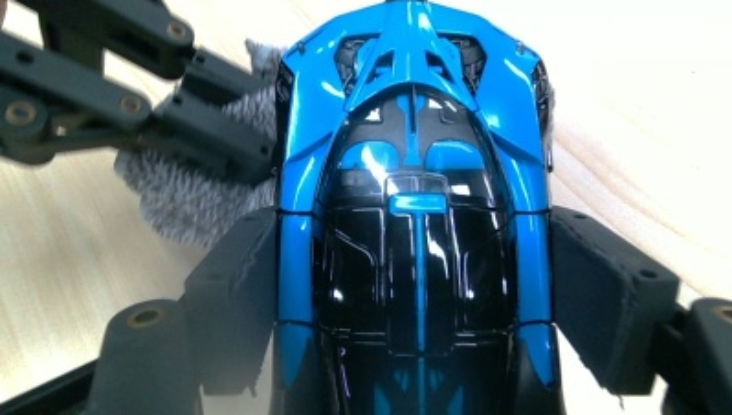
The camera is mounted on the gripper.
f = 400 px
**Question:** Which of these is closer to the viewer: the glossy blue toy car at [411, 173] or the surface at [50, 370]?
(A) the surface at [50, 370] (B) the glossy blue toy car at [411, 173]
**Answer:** (B) the glossy blue toy car at [411, 173]

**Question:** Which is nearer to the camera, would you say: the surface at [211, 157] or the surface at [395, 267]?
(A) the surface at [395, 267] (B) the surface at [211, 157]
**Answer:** (A) the surface at [395, 267]

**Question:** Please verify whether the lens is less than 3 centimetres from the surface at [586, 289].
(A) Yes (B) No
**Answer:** (B) No

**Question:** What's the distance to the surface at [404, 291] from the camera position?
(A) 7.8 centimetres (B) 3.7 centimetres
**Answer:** (A) 7.8 centimetres

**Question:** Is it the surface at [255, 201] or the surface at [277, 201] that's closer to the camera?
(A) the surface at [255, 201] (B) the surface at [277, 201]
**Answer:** (B) the surface at [277, 201]

